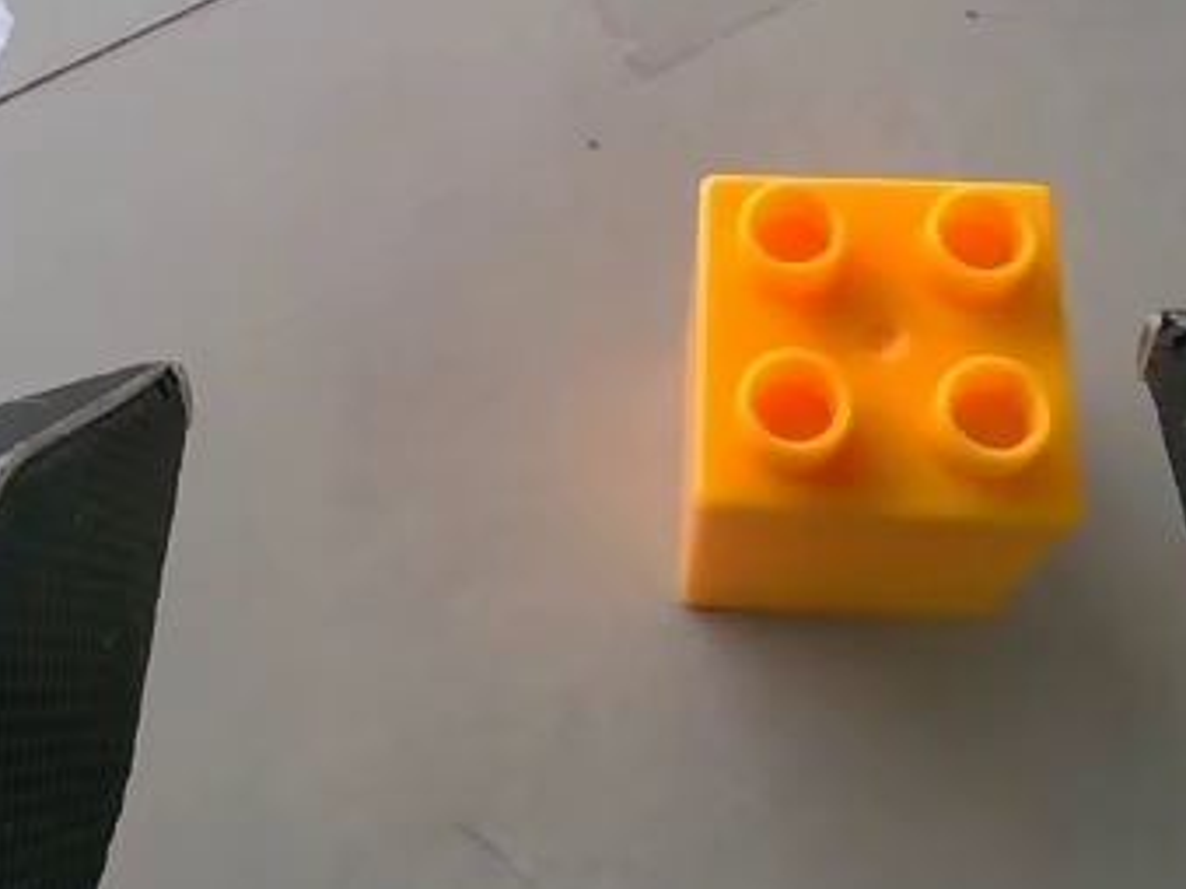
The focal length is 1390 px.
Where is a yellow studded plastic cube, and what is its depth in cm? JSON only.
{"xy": [879, 390], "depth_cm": 11.1}
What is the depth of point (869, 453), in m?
0.109
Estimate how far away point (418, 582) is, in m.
0.137
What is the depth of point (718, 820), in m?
0.126
